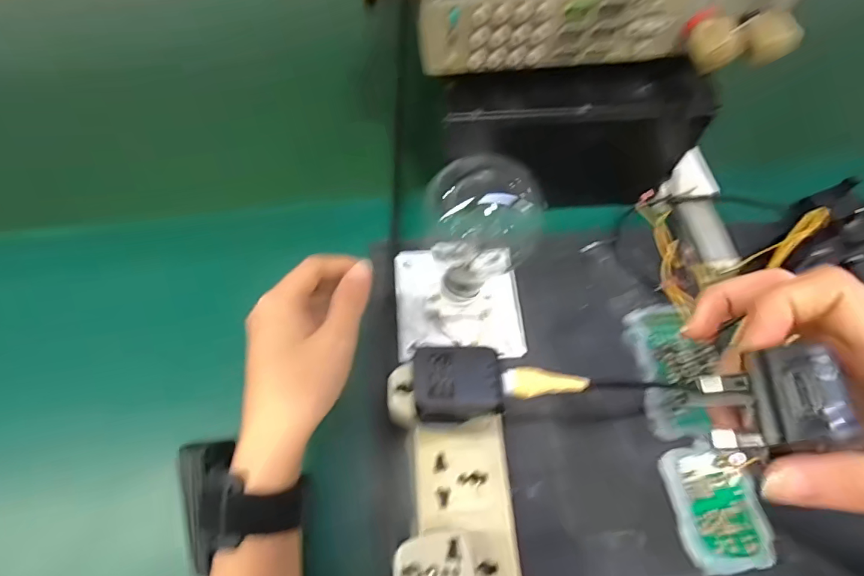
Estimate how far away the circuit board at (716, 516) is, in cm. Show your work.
Edge pixels: (696, 441), (740, 573)
Physical size ≈ 8.4 cm
Size in pixels = √((740 − 696)² + (573 − 441)²) = 139 px
Focal length ≈ 460 px
Depth = focal length × physical size / size in pixels = 460 × 8.4 / 139 = 27.8 cm
